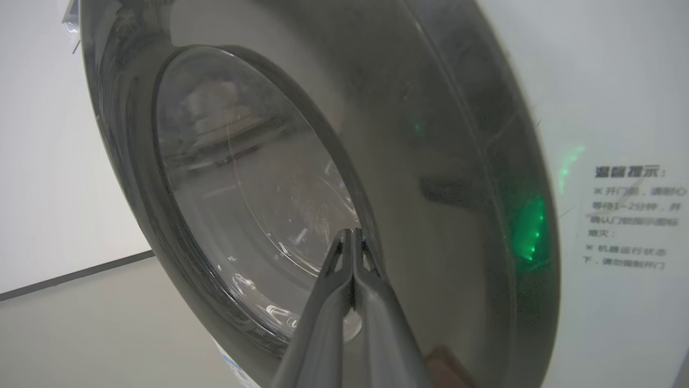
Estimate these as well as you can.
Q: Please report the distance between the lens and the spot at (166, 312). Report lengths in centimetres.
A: around 91 centimeters
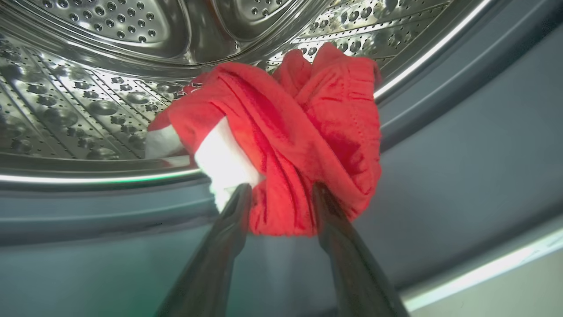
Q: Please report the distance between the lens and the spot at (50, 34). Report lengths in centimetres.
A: around 23 centimeters
